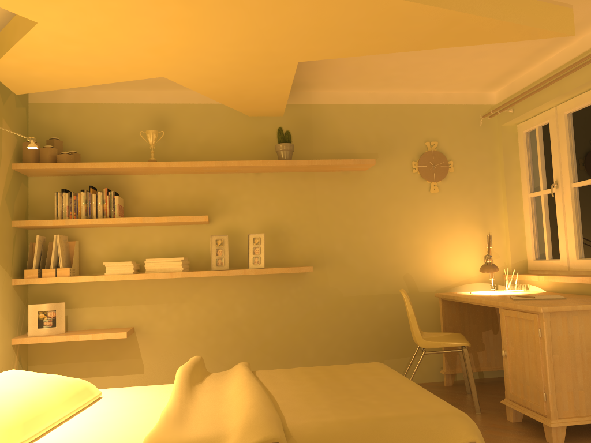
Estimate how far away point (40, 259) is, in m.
3.63
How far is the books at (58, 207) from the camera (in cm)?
370.9
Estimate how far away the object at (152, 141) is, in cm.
385.1
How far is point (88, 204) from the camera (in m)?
3.73
